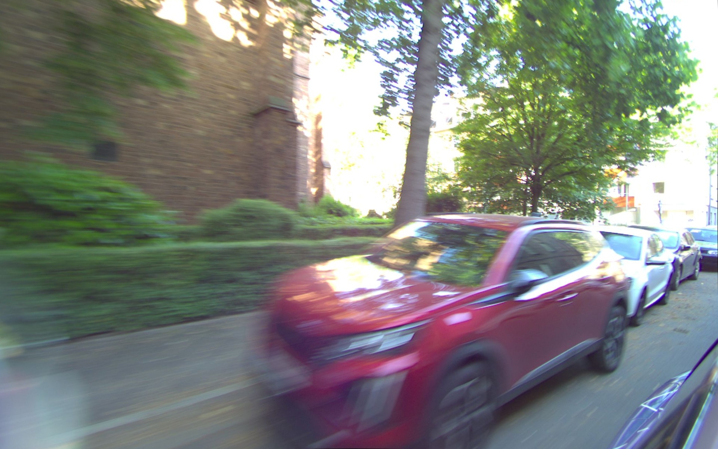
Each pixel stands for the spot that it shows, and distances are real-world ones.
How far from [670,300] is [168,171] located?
13213 millimetres

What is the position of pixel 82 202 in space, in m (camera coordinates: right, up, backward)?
(-3.48, 0.21, -4.77)

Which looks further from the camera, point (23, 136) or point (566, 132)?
point (566, 132)

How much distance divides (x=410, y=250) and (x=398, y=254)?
14 centimetres

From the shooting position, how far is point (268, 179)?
12.6m

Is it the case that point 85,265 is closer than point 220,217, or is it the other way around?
point 85,265

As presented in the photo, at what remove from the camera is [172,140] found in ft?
38.5

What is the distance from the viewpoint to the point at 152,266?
177 inches

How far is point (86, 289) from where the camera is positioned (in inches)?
177

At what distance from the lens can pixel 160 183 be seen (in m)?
11.5

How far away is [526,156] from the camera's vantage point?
16.4m

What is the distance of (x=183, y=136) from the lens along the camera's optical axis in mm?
11969

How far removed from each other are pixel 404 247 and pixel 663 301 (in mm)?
7094

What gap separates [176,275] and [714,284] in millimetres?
12278

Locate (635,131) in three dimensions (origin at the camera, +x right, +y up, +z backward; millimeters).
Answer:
(9803, 2967, -12955)

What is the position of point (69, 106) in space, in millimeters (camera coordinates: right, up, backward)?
(-3991, 1531, -5209)

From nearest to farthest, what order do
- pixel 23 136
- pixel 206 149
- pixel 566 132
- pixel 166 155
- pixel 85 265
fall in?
pixel 85 265, pixel 23 136, pixel 166 155, pixel 206 149, pixel 566 132

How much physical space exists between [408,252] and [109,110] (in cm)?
531

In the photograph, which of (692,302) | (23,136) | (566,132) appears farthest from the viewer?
(566,132)

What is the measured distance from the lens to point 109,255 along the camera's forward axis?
4.25m

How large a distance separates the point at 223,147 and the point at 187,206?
7.65ft

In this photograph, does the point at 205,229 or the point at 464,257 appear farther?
the point at 205,229

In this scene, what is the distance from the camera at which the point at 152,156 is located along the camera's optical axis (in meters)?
11.4
